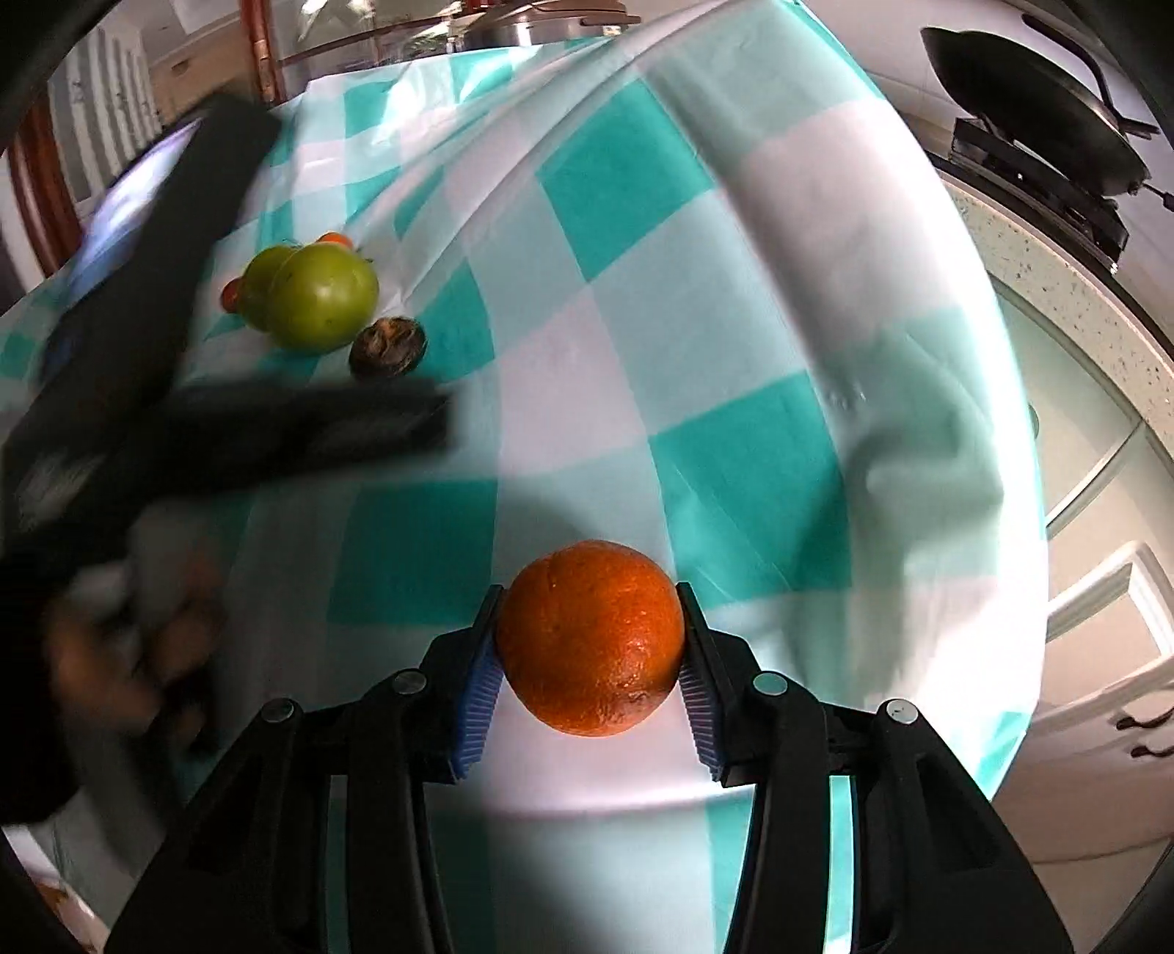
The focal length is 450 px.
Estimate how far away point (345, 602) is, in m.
0.14
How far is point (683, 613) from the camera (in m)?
0.10
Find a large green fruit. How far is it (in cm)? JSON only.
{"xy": [323, 293], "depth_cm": 19.5}
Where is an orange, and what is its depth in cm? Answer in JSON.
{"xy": [588, 624], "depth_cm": 9.1}
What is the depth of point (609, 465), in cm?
16.8
